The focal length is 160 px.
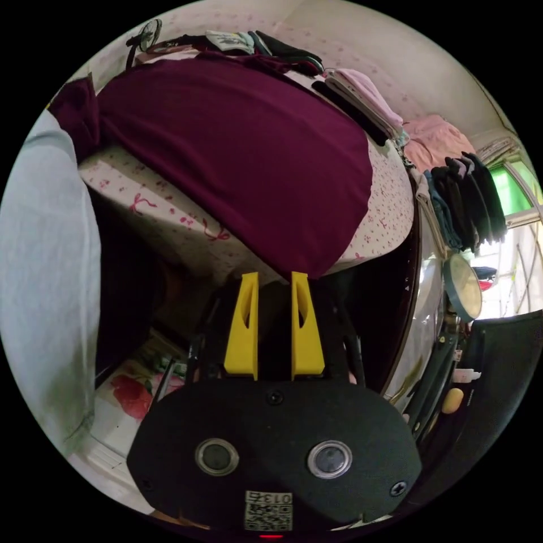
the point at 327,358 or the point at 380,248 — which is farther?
the point at 380,248

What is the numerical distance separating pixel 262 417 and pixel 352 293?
709mm

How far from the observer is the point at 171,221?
0.14 m

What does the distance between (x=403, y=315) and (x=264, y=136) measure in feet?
1.50

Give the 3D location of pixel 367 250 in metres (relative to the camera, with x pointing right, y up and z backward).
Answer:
(0.167, 0.044, -0.247)

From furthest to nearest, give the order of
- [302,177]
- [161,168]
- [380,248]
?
1. [380,248]
2. [302,177]
3. [161,168]

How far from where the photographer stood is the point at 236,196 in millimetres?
163

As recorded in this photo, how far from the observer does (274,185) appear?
18.2cm

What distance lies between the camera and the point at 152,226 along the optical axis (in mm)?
153

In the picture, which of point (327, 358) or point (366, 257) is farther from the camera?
point (366, 257)

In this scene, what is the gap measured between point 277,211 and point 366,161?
33.8 centimetres

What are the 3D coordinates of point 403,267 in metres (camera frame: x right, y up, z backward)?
(0.378, 0.025, -0.364)

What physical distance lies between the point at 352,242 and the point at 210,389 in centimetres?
25.6

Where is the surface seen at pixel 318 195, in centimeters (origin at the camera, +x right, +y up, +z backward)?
(6.7, 11.7, -20.8)

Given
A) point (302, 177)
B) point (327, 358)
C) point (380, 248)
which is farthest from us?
point (380, 248)

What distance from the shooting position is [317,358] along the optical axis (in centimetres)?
6.3

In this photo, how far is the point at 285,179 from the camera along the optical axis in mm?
189

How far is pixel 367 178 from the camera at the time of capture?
0.913 feet

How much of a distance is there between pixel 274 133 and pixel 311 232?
180 millimetres

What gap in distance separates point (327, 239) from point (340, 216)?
54 mm

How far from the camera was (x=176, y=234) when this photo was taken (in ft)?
0.53

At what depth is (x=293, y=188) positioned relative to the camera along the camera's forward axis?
0.19 m

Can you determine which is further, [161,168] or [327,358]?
[161,168]
